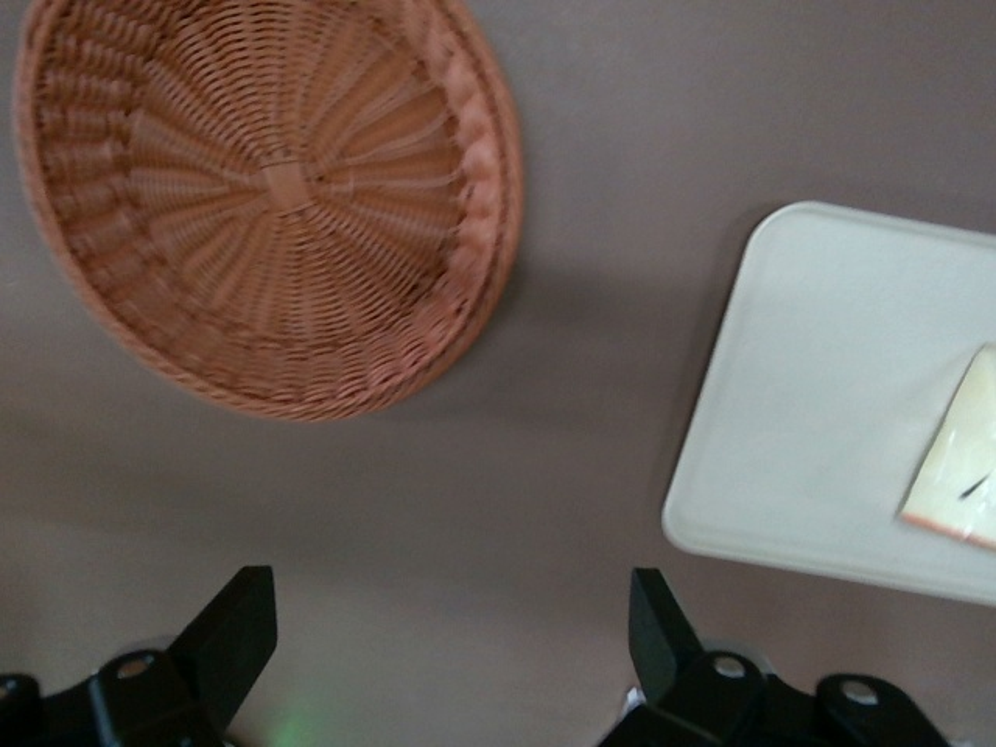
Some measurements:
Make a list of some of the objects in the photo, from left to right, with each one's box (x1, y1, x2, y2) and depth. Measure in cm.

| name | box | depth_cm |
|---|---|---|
| brown wicker basket | [16, 0, 523, 420] | 39.2 |
| white plastic tray | [663, 202, 996, 605] | 41.0 |
| white cheese wedge | [901, 344, 996, 548] | 44.7 |

